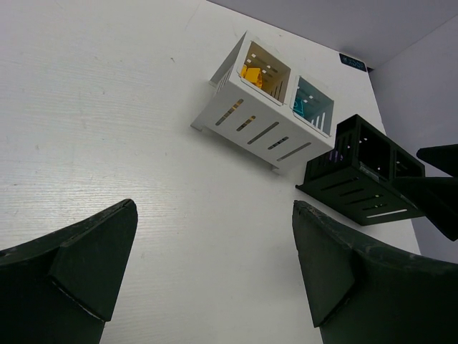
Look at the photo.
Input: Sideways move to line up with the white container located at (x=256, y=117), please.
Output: right: 5.1 centimetres
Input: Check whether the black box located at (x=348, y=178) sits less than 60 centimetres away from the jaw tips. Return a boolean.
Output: true
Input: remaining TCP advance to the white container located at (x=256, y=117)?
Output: ~23.9 centimetres
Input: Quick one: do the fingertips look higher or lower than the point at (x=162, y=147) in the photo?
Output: lower
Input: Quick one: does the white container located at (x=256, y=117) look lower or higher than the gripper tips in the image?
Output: higher
